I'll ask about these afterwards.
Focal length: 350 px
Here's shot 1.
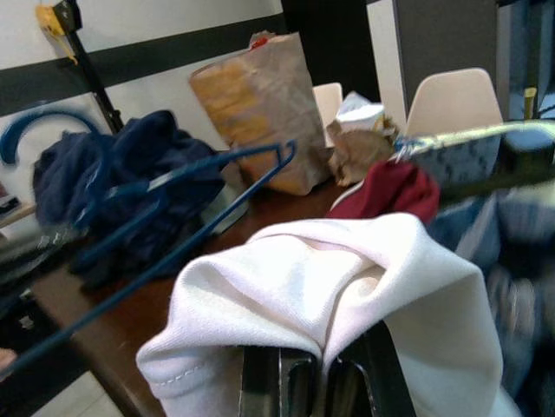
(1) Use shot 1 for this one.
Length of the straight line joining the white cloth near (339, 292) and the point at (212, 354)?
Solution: 0.031m
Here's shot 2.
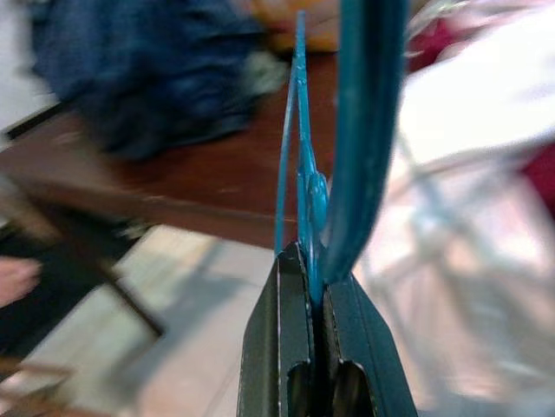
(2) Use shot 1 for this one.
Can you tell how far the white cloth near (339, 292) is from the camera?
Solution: 0.075m
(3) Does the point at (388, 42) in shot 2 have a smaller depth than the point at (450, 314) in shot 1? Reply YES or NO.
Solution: YES
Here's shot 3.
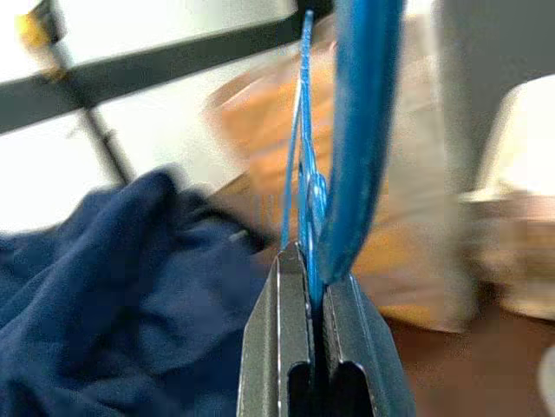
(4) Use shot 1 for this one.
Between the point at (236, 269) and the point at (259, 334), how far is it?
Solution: 0.015m
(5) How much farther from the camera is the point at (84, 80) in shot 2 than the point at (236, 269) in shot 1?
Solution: 0.338m
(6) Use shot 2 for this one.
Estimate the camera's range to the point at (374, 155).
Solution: 0.067m
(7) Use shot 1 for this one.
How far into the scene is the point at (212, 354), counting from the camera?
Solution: 0.077m
